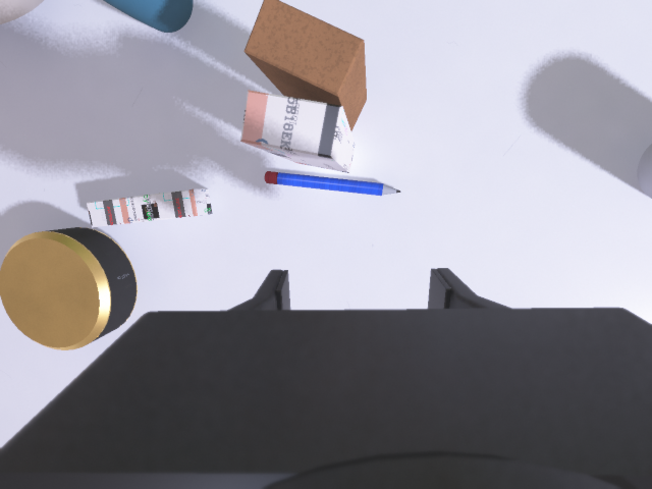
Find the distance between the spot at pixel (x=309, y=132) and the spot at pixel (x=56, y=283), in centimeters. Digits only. 21.3
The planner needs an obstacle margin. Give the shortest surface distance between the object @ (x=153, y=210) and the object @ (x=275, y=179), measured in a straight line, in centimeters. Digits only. 4.3
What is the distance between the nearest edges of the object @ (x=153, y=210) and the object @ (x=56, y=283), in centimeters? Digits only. 0.9
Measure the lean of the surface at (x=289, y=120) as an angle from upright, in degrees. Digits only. 90
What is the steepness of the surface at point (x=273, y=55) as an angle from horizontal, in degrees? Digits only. 1
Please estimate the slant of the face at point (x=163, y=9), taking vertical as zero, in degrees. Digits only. 6
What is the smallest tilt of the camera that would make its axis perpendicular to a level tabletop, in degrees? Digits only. 12
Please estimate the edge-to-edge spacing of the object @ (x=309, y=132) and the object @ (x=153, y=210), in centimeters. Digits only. 6.7
